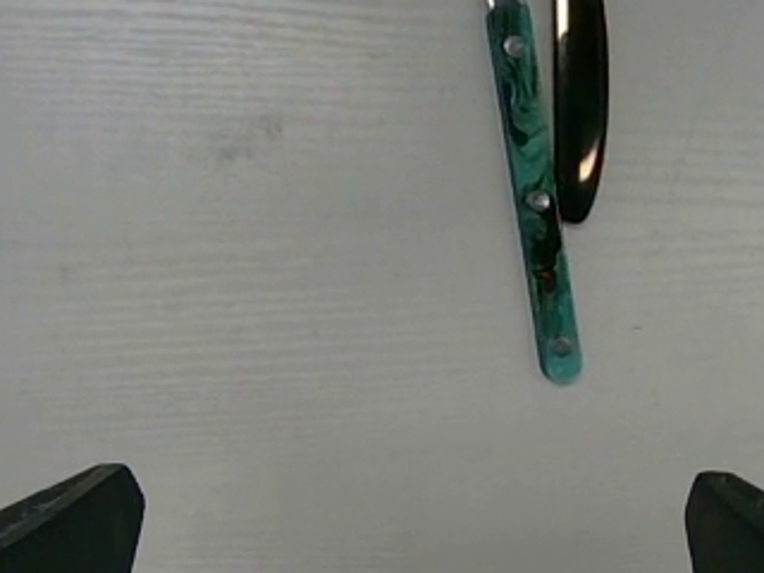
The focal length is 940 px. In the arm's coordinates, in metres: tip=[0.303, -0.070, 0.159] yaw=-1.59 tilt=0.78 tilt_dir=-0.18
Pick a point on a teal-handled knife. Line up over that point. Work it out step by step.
Teal-handled knife: at (531, 201)
Where the gripper would land: (359, 383)
Gap right in the picture: about 0.052 m
Gap up in the picture: about 0.056 m
Picture right, in the arm's axes = (cos(yaw), sin(yaw)) = (cos(-1.59), sin(-1.59)) = (-0.019, -1.000)
Picture up, in the arm's axes = (-sin(yaw), cos(yaw)) = (1.000, -0.019)
Move = gap right * picture right + gap up * picture up = 0.052 * (-0.019, -1.000) + 0.056 * (1.000, -0.019) = (0.055, -0.053) m
Target = tip + move = (0.303, -0.070) + (0.055, -0.053) = (0.358, -0.123) m
Distance to move = sqrt(0.055^2 + (-0.053)^2) = 0.076 m
Lined up to begin with (within 0.02 m)? 0.076 >= 0.02, so no
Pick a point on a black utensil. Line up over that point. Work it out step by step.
Black utensil: at (578, 34)
Where the gripper would land: (359, 383)
Gap right in the picture: about 0.067 m
Gap up in the picture: about 0.106 m
Picture right, in the arm's axes = (cos(yaw), sin(yaw)) = (cos(-1.59), sin(-1.59)) = (-0.019, -1.000)
Picture up, in the arm's axes = (-sin(yaw), cos(yaw)) = (1.000, -0.019)
Move = gap right * picture right + gap up * picture up = 0.067 * (-0.019, -1.000) + 0.106 * (1.000, -0.019) = (0.105, -0.069) m
Target = tip + move = (0.303, -0.070) + (0.105, -0.069) = (0.408, -0.139) m
Distance to move = sqrt(0.105^2 + (-0.069)^2) = 0.126 m
Lined up to begin with (within 0.02 m)? 0.126 >= 0.02, so no
